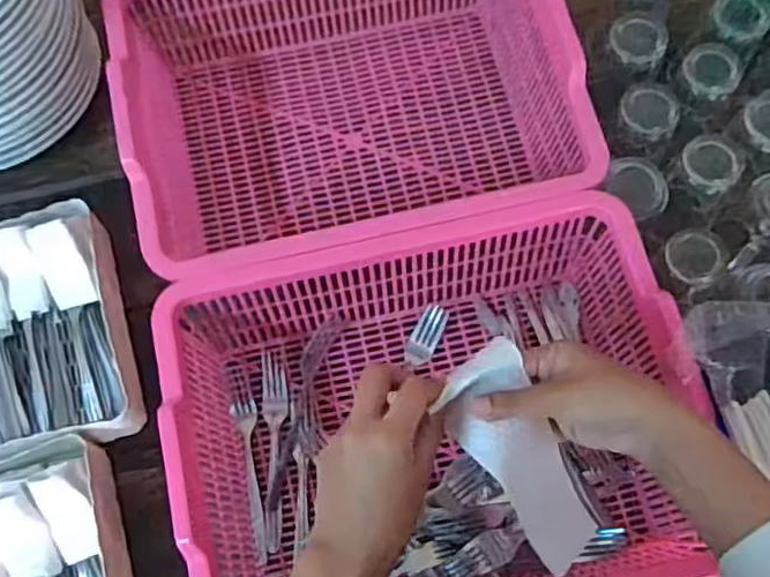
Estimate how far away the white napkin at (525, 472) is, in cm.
44.5
